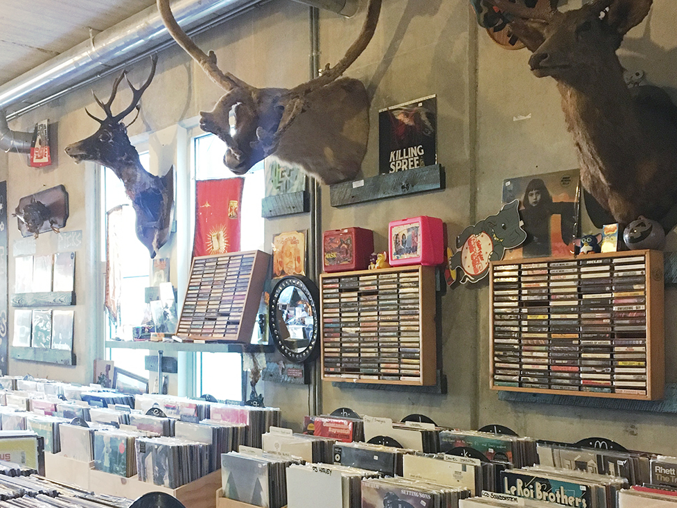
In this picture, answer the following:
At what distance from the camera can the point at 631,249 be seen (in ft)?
9.73

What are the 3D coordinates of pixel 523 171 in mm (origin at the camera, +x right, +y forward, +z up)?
(847, 3470, 377)

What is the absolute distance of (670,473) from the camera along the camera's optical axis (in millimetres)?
2434

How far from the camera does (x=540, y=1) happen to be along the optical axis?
298 cm

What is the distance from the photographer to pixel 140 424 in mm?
4307

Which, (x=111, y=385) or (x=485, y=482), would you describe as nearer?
(x=485, y=482)

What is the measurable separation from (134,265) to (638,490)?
4.83 meters

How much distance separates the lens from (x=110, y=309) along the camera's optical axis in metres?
6.51

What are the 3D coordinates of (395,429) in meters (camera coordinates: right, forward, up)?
(0.26, 3.45, -0.80)

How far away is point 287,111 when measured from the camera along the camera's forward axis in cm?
382

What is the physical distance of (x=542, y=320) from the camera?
3183 millimetres

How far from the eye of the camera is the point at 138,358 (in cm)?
622

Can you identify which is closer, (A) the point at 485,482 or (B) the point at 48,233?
(A) the point at 485,482

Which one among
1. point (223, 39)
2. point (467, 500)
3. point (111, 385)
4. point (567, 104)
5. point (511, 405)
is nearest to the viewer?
point (467, 500)

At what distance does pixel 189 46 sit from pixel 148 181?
5.72 ft

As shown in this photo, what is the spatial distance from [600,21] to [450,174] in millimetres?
1174

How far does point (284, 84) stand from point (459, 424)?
233 cm

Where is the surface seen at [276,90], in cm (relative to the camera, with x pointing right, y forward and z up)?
(-32, 385, 83)

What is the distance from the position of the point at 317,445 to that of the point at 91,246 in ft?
13.0

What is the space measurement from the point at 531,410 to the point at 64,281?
487cm

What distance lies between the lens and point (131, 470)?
3.90m

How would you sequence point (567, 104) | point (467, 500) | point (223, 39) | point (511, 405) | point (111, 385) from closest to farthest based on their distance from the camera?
point (467, 500) < point (567, 104) < point (511, 405) < point (223, 39) < point (111, 385)
